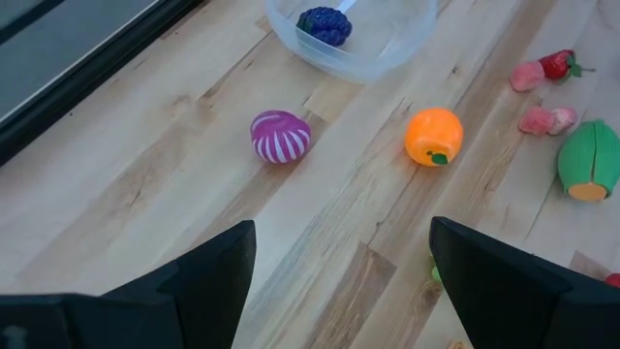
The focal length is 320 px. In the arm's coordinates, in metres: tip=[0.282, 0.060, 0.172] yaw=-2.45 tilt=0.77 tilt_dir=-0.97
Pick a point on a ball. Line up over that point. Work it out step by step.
Ball: at (281, 134)
Where the gripper would land: (307, 283)
Error right in the picture ≈ -0.028 m
Error up in the picture ≈ 0.119 m
Picture right, in the arm's axes = (cos(yaw), sin(yaw)) = (cos(-2.45), sin(-2.45)) = (-0.770, -0.638)
Picture up, in the arm's axes = (-sin(yaw), cos(yaw)) = (0.638, -0.770)
Move = error right × picture right + error up × picture up = -0.028 × (-0.770, -0.638) + 0.119 × (0.638, -0.770) = (0.097, -0.074) m
Target = tip + move = (0.282, 0.060) + (0.097, -0.074) = (0.379, -0.014) m
Distance to move = √(0.097² + (-0.074)²) = 0.122 m
Lined up before moving (within 0.02 m)? 0.122 ≥ 0.02, so no
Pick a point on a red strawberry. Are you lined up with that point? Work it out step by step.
Red strawberry: at (560, 66)
Where the gripper would land: (307, 283)
Error right in the picture ≈ 0.278 m
Error up in the picture ≈ 0.227 m
Picture right, in the arm's axes = (cos(yaw), sin(yaw)) = (cos(-2.45), sin(-2.45)) = (-0.770, -0.638)
Picture up, in the arm's axes = (-sin(yaw), cos(yaw)) = (0.638, -0.770)
Move = error right × picture right + error up × picture up = 0.278 × (-0.770, -0.638) + 0.227 × (0.638, -0.770) = (-0.069, -0.352) m
Target = tip + move = (0.282, 0.060) + (-0.069, -0.352) = (0.213, -0.292) m
Distance to move = √((-0.069)² + (-0.352)²) = 0.359 m
Lined up (within 0.02 m)? 0.359 ≥ 0.02, so no
